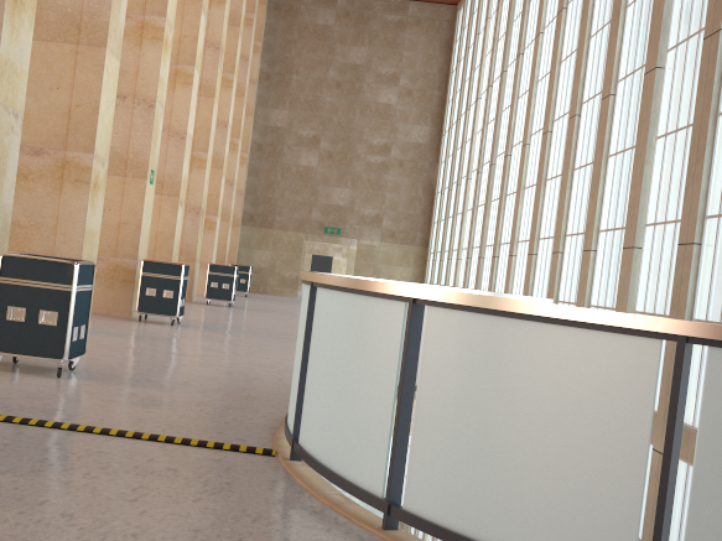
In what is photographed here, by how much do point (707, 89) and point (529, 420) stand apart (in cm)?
1326

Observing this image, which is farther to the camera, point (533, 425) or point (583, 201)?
point (583, 201)

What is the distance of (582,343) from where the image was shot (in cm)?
659

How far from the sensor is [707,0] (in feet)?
64.4

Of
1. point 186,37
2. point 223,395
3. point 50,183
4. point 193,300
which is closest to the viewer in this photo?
point 223,395

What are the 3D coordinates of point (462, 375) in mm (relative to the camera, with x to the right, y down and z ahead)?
(666, 696, 7324)

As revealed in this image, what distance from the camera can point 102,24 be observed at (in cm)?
2087

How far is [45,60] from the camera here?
20.9 meters

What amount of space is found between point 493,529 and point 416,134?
55.8m

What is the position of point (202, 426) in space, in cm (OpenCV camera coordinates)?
(-168, 166, 1153)

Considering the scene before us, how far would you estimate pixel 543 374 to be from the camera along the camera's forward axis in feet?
22.2

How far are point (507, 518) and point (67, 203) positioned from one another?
15704 millimetres

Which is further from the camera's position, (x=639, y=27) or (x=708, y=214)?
(x=639, y=27)

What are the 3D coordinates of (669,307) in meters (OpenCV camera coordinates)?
(5.35, 0.65, 19.65)

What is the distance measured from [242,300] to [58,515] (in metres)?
41.7

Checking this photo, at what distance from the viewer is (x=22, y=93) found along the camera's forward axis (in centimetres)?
1559

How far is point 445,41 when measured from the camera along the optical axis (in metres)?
62.0

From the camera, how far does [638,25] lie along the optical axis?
24.0m

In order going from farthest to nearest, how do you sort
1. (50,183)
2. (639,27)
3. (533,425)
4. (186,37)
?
(186,37) → (639,27) → (50,183) → (533,425)

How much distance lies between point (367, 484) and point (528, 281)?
24134 mm

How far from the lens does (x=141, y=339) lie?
840 inches

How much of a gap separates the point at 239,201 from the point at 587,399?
179 feet

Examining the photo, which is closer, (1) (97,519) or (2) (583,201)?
(1) (97,519)
